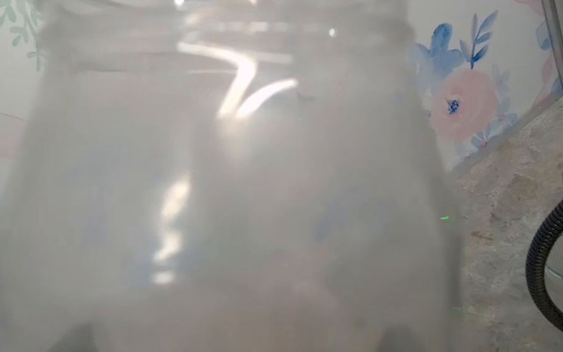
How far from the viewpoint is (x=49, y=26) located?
0.463 meters

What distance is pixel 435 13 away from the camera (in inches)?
27.43

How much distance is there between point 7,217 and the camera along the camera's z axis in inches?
19.86

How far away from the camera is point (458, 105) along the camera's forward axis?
0.763 m

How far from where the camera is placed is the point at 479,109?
0.783 metres

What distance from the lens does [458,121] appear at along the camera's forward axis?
2.536 feet

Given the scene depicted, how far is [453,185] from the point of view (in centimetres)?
73.5

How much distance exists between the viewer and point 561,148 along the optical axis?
69.5cm

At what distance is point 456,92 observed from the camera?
755mm

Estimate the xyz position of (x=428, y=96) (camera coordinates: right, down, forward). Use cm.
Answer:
(24.6, -13.0, 73.5)
